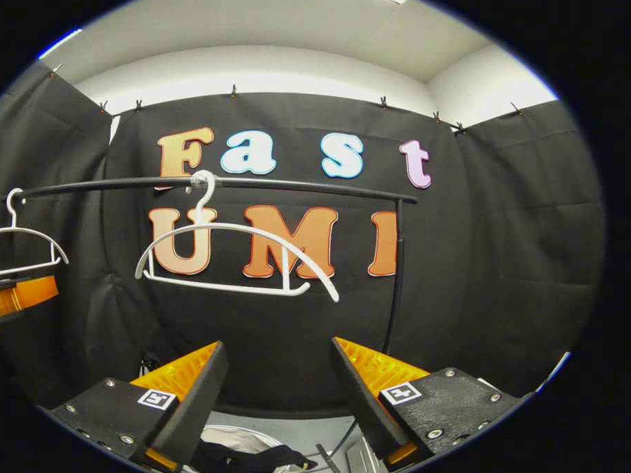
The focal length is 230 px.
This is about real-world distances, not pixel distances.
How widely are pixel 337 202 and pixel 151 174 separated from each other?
2.927 feet

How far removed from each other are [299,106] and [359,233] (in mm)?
806

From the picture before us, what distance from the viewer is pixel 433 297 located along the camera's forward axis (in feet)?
3.500

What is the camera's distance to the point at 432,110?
4.478 feet

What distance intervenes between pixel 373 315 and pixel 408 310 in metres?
0.221

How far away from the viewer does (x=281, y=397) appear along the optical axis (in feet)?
2.995

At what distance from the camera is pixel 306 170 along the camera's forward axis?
0.950 meters

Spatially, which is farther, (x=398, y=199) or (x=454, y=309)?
(x=454, y=309)

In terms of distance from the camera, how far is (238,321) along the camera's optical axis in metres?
0.878

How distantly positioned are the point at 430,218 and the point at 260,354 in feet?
3.835

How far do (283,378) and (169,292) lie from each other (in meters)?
0.766

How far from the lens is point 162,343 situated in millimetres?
817

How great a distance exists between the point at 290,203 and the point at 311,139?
396 millimetres

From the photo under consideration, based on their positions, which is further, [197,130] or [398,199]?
[197,130]

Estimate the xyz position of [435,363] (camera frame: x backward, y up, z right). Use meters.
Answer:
(-1.077, -0.928, 0.864)

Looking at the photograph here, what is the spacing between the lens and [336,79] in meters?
1.173

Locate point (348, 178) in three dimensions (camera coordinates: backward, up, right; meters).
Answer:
(-0.990, 0.306, 0.161)

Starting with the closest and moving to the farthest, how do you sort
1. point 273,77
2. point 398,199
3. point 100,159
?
point 398,199 < point 100,159 < point 273,77

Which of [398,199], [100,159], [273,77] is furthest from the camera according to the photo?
[273,77]

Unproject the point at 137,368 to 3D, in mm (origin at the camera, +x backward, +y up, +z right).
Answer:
(-673, -833, -906)

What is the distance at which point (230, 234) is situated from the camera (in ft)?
2.873

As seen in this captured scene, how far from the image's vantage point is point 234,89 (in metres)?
0.920

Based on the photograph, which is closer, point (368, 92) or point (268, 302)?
point (268, 302)
